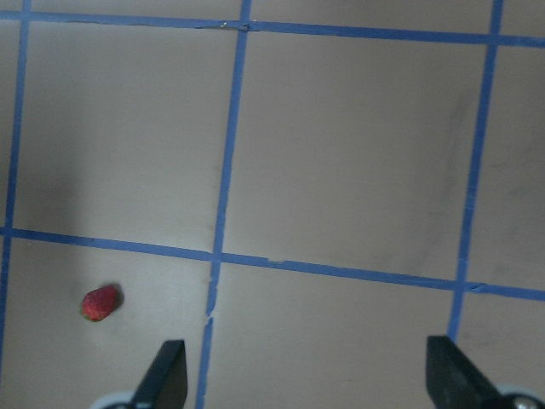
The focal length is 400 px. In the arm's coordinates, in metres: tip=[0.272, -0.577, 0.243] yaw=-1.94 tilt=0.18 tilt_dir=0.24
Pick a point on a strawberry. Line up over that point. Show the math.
Strawberry: at (100, 302)
Spot straight below the gripper: (314, 272)
Gap right in the image ≈ -0.216 m
Gap up in the image ≈ -0.024 m
Image right, in the arm's axes = (cos(yaw), sin(yaw)) = (cos(-1.94), sin(-1.94)) = (-0.361, -0.933)
Image up, in the arm's axes = (-sin(yaw), cos(yaw)) = (0.933, -0.361)
Move = gap right × image right + gap up × image up = -0.216 × (-0.361, -0.933) + (-0.024) × (0.933, -0.361) = (0.056, 0.210) m
Target = tip + move = (0.272, -0.577) + (0.056, 0.210) = (0.328, -0.367) m
Length of the move = √(0.056² + 0.210²) = 0.217 m
Lined up to begin with (within 0.02 m)? 0.217 ≥ 0.02, so no
